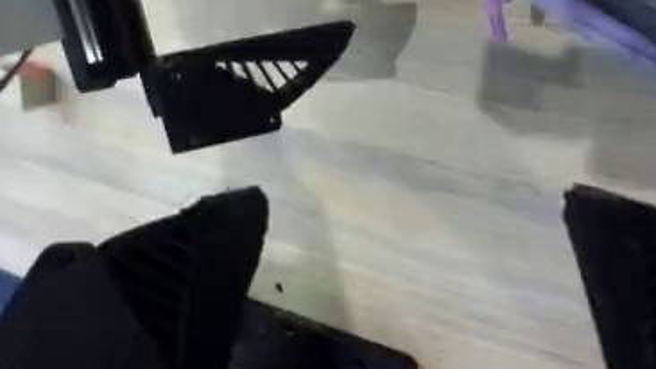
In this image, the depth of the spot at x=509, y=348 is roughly 42.7 cm.
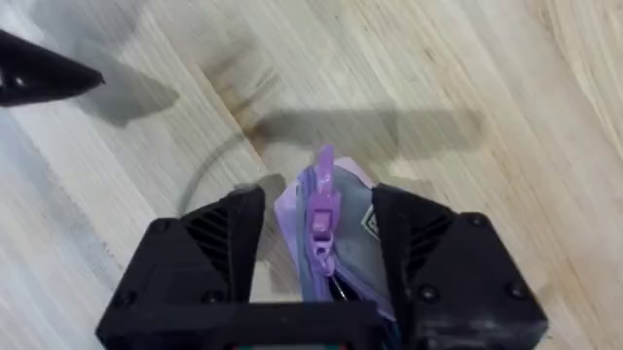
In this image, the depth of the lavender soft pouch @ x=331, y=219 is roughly 19.9 cm.
